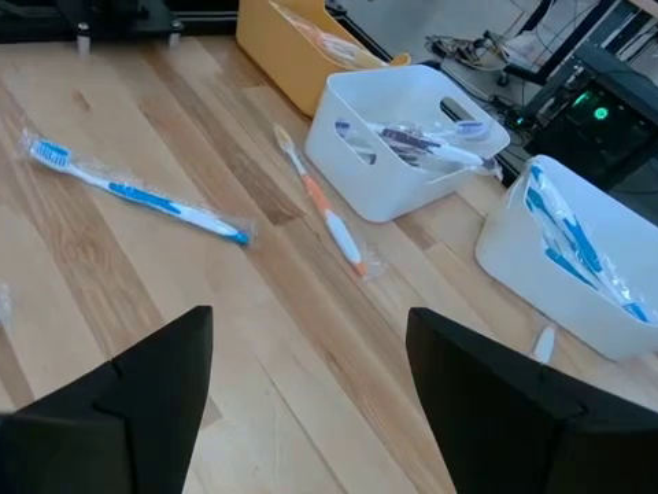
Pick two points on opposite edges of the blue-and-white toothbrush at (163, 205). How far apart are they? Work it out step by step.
Physical size ≈ 18.4 cm
Opposite edges: (30, 145), (247, 243)
Apparent size = sqrt((247 - 30)^2 + (243 - 145)^2) = 238 px
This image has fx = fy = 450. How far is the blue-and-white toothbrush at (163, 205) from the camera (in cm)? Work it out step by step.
Distance from the camera = focal length * physical size / apparent size = 450 * 18.4 / 238 = 34.8 cm
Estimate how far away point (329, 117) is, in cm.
42.7
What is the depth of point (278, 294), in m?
0.354
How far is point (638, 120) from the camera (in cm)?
235.2
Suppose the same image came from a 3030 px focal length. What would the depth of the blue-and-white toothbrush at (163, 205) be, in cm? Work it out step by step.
Distance from the camera = focal length * physical size / apparent size = 3030 * 18.4 / 238 = 234.3 cm
